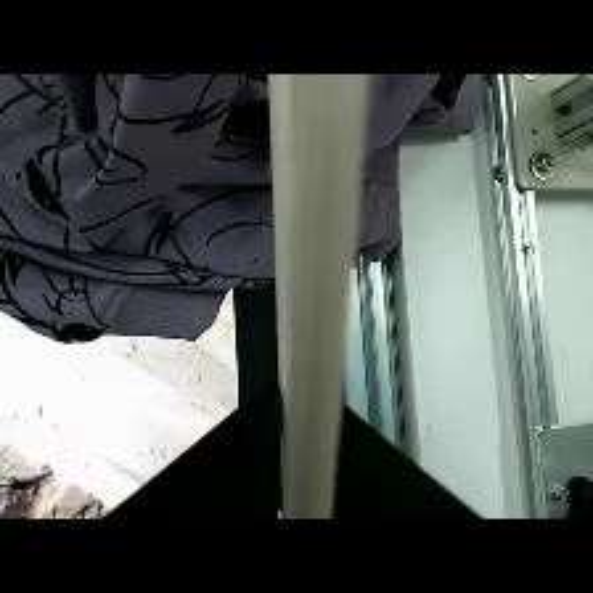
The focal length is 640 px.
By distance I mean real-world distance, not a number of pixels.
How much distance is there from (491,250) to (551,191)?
5.7 centimetres

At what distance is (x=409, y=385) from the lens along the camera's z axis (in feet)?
1.328

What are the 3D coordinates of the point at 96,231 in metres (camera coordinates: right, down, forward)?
(-0.083, -0.035, 0.294)

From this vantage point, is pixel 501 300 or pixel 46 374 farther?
pixel 501 300

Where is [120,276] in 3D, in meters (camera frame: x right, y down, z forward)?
(-0.078, -0.015, 0.320)

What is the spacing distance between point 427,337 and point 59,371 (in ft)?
0.739

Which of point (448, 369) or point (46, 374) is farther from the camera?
point (448, 369)

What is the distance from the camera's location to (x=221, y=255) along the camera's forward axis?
0.346m

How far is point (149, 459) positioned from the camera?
338mm

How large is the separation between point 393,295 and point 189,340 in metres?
0.137

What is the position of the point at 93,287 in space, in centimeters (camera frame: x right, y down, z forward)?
(-9.2, -1.0, 31.9)

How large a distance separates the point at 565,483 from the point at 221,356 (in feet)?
0.818

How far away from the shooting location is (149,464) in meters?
0.337

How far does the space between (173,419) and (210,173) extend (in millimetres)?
134

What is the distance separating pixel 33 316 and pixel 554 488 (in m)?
0.342

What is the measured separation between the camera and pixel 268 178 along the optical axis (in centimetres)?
34.9

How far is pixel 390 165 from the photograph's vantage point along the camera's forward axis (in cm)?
38.9

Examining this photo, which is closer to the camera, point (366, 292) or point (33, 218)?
point (33, 218)

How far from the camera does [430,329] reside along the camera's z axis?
411 mm

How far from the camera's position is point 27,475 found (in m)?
0.317

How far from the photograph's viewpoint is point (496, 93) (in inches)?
16.67
